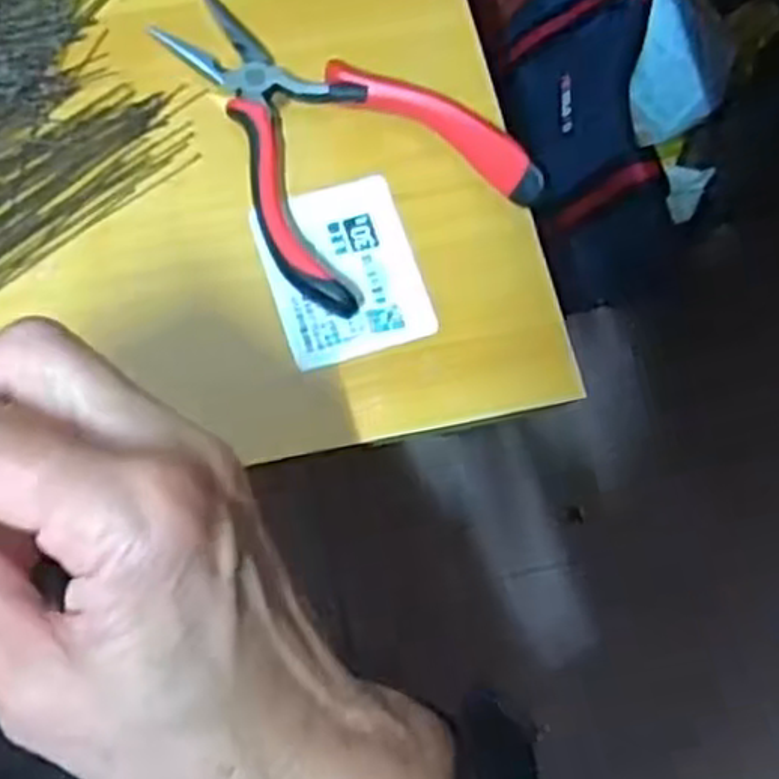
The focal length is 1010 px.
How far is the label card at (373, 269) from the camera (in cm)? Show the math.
Endpoints: (318, 189), (371, 354)
Actual size ≈ 5.8 cm
Apparent size = sqrt((371 - 318)^2 + (354 - 189)^2) = 173 px
Distance from the camera = focal length * actual size / apparent size = 1010 * 5.8 / 173 = 33.9 cm
